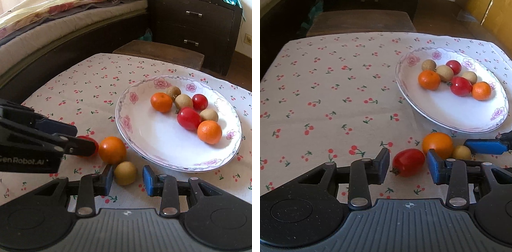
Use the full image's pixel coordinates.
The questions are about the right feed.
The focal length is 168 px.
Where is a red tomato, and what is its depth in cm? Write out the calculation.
Pixel: (408, 162)
Opposite edges: (408, 177), (408, 148)
Size in pixels = 177 - 148 = 29 px
Real size ≈ 2.9 cm
Depth = focal length * real size / size in pixels = 168 * 2.9 / 29 = 16.8 cm
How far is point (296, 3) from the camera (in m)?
0.372
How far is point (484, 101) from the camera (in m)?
0.259
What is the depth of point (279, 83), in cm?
20.7
